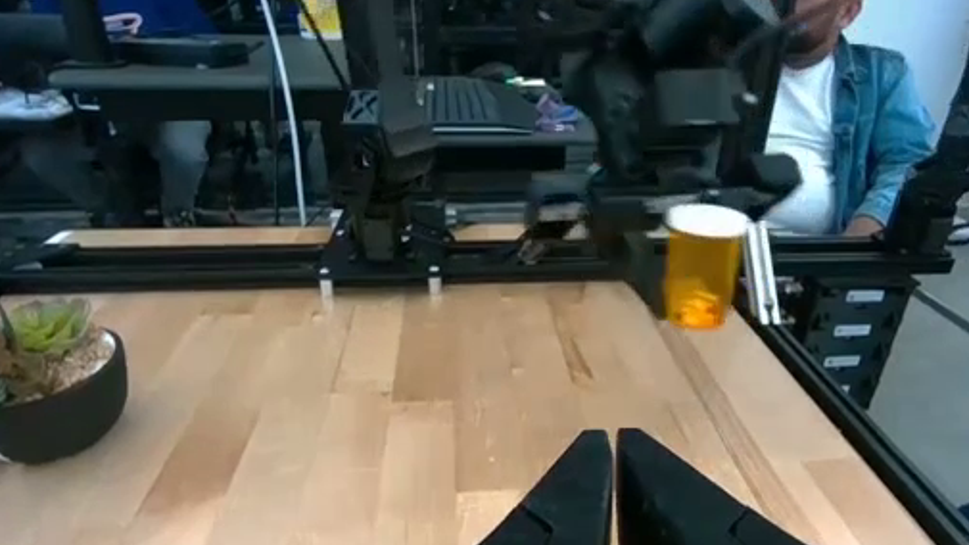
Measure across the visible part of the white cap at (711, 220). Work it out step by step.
Actual span ≈ 5.0 cm
Opposite edges: (664, 220), (751, 220)
Span in pixels = 751 - 664 = 87 px
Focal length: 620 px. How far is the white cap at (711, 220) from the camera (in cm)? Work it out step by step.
Distance from the camera = focal length × actual span / span in pixels = 620 × 5.0 / 87 = 35.6 cm
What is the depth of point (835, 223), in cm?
135.8
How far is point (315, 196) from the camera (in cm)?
95.1
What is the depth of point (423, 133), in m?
0.57
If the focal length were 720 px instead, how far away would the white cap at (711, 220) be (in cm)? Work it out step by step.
Distance from the camera = focal length × actual span / span in pixels = 720 × 5.0 / 87 = 41.4 cm
